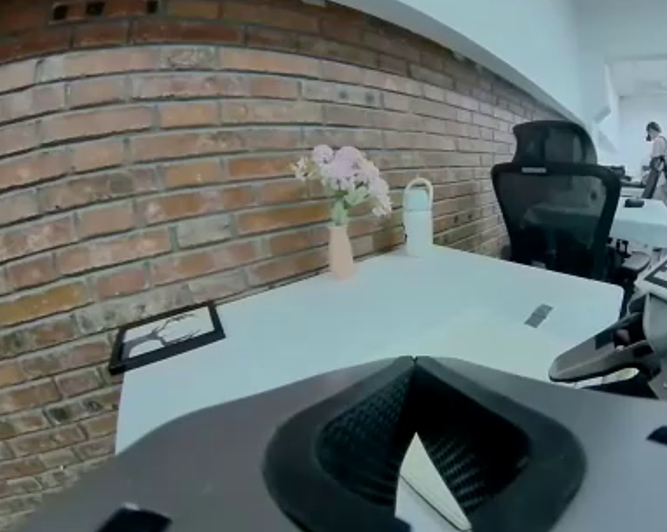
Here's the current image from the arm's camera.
### Is the gap between the camera and the spot at column 634, row 278 smaller than 20 centimeters? Yes or no?
no

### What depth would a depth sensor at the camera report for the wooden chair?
The camera can't see the wooden chair from here.

### What is the distance between the camera and the spot at column 374, row 225?
74.4 centimeters

### Point to a black office chair.
column 554, row 211

